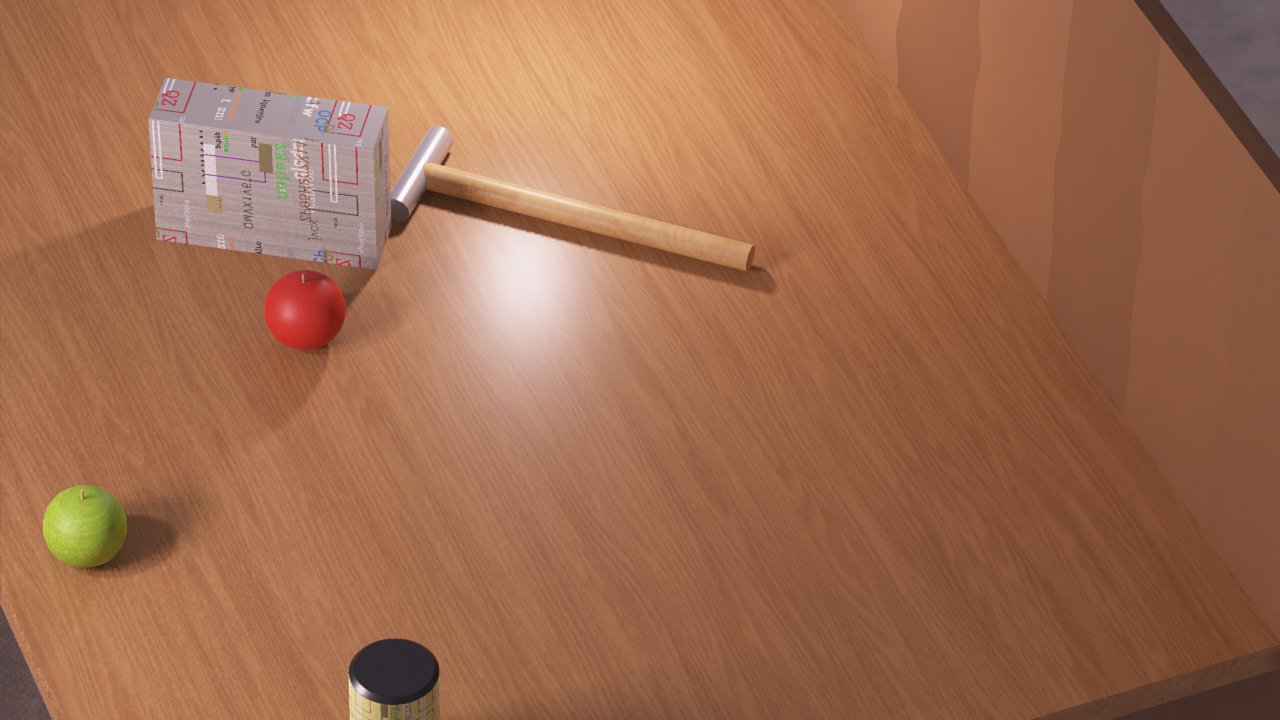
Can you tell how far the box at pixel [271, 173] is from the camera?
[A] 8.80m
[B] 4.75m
[B]
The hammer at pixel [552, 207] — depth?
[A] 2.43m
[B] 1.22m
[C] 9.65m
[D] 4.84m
[D]
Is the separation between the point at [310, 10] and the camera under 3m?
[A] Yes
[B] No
[B]
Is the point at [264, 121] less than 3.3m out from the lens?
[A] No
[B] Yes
[A]
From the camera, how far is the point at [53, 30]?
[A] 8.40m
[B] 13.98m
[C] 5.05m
[C]
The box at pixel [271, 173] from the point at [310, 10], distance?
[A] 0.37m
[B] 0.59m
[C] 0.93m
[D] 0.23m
[A]
